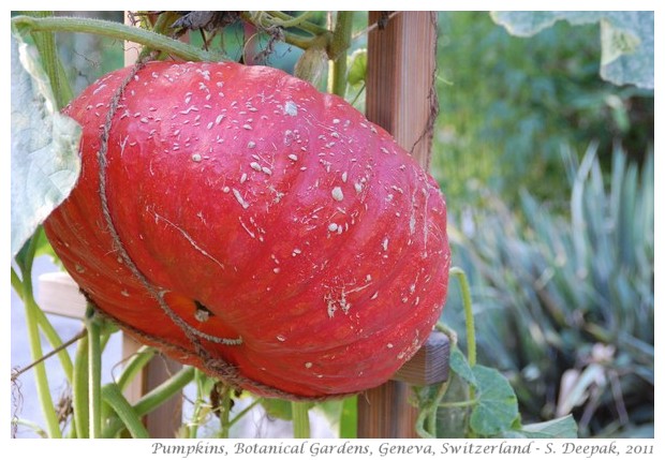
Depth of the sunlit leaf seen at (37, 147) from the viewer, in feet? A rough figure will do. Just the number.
3
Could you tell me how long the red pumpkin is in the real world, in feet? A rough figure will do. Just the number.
1
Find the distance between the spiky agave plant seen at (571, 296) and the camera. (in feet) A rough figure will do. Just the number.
10
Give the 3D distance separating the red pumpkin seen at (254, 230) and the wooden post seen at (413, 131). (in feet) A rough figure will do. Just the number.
1
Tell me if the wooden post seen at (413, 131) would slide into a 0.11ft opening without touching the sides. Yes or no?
no
